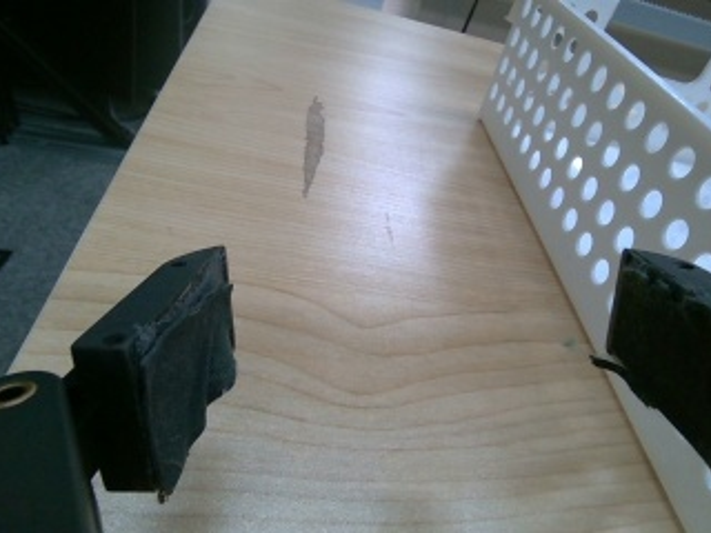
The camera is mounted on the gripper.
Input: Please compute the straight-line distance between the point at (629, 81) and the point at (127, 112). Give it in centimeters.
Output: 123.3
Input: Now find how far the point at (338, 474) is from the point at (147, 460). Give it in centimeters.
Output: 6.8
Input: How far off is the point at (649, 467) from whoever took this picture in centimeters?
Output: 14.9
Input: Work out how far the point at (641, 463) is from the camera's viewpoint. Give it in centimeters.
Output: 15.0
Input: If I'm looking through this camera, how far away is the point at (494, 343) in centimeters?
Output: 17.2
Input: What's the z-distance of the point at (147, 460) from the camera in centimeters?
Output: 6.9
